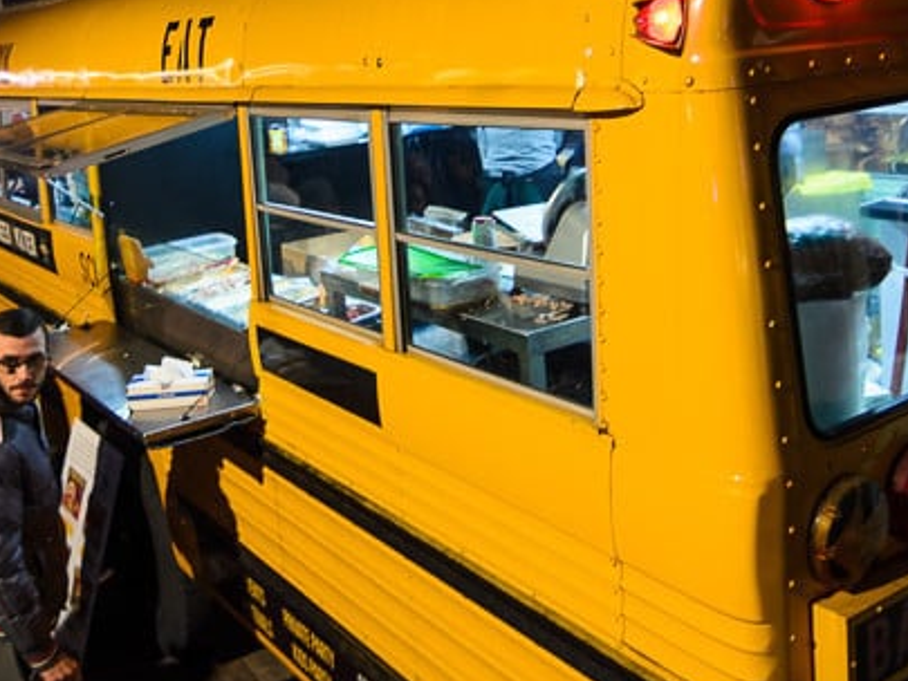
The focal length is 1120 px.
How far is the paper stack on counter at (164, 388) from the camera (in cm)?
395.3
